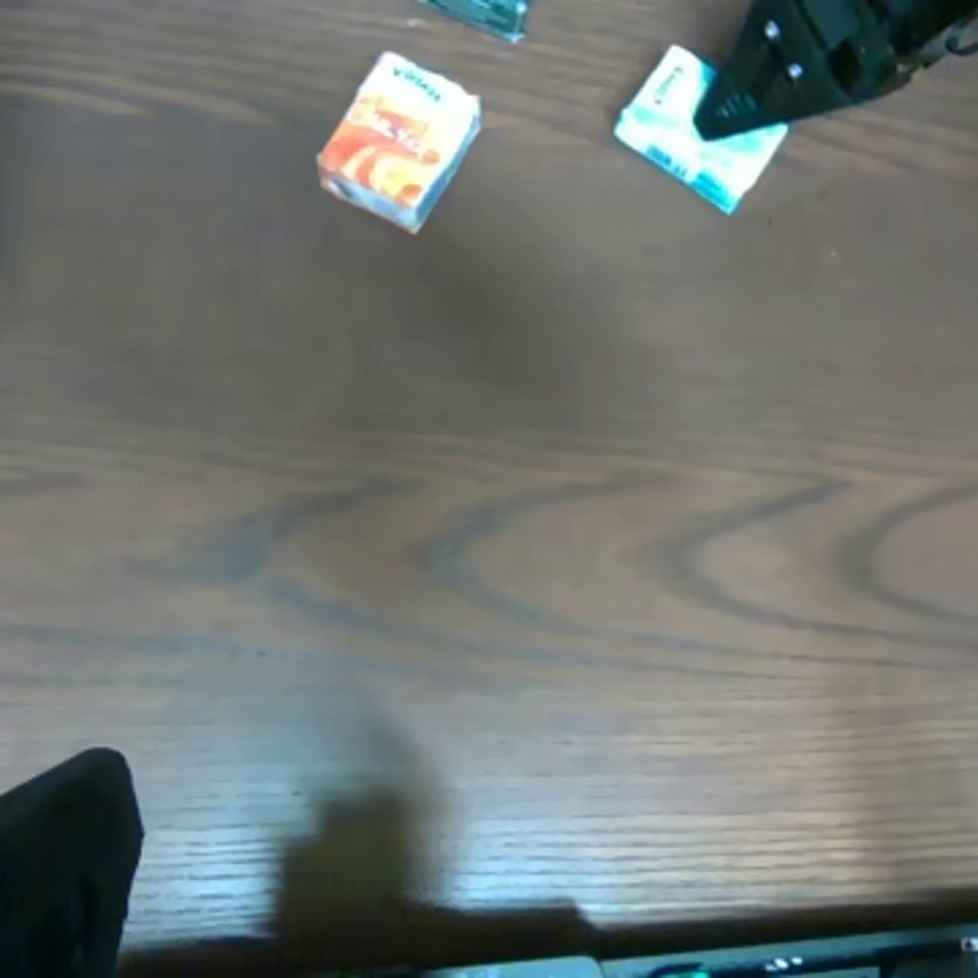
Side to side, the width of the orange box at (395, 150) is about 5.7 cm.
